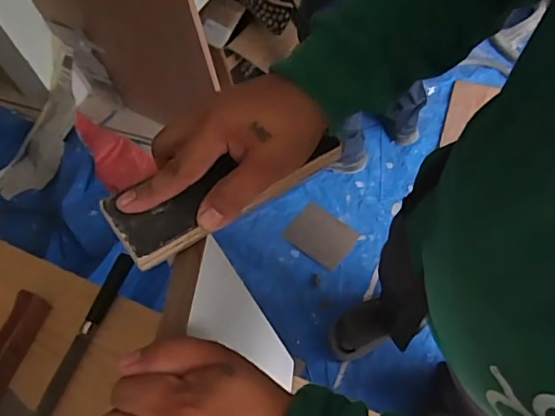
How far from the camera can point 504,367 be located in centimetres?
31.1

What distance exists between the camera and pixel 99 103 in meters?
1.816

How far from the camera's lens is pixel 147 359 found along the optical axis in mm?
312

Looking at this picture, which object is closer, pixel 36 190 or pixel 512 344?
pixel 512 344

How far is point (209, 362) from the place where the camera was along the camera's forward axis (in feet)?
1.040

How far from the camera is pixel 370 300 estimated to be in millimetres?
1324

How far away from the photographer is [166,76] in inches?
63.06

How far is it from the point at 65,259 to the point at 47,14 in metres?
0.698

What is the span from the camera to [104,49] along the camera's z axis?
4.985ft

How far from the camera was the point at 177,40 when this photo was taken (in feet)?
4.500

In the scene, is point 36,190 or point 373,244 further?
point 36,190

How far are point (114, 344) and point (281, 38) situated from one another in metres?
0.927

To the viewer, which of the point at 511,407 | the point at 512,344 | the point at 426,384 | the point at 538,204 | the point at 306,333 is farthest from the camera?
the point at 306,333

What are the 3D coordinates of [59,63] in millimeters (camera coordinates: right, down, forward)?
(-684, -458, 1654)

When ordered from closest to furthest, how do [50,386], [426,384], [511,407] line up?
[511,407]
[50,386]
[426,384]

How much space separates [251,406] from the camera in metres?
0.307

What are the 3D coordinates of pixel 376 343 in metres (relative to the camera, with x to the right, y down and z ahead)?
(0.250, 0.339, 1.269)

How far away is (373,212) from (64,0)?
1.018 meters

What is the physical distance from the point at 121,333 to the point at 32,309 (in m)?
0.128

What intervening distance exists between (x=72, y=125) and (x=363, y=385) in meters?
1.181

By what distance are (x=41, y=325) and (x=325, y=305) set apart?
811mm

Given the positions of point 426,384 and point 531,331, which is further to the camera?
point 426,384

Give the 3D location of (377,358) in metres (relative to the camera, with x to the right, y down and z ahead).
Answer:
(0.251, 0.374, 1.256)
